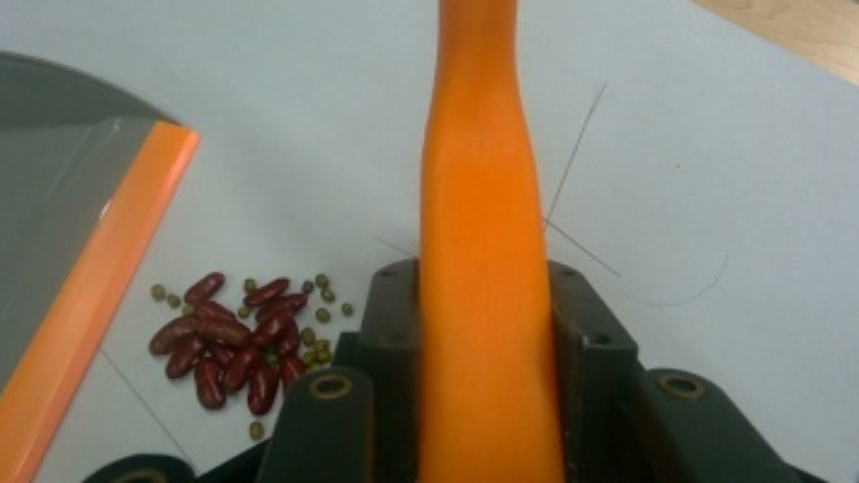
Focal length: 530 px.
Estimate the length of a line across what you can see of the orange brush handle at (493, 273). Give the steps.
Actual size ≈ 2.2 cm
Edges: (420, 276), (546, 272)
Size in pixels = √((546 − 420)² + (276 − 272)²) = 126 px
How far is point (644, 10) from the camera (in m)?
0.259
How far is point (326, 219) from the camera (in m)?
0.195
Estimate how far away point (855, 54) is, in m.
0.281
